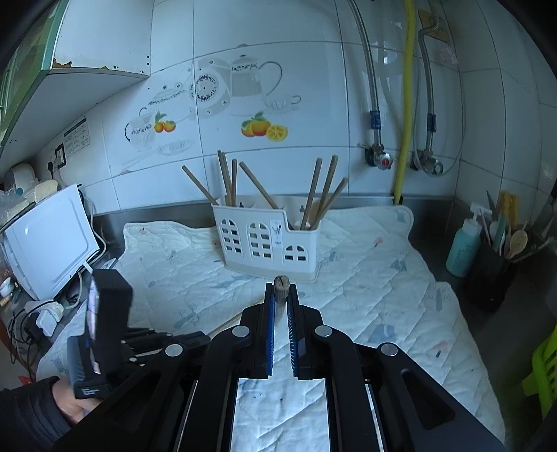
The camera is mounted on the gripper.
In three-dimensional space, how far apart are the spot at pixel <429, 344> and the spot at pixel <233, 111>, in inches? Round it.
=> 22in.
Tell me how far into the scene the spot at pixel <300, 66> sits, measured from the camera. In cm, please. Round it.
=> 34cm.
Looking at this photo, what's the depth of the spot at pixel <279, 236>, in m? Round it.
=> 0.35m.
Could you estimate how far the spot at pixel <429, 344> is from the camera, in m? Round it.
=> 0.22m.
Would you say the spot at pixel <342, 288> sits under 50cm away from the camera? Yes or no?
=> Yes.
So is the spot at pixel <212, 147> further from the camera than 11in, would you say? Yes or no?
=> Yes.
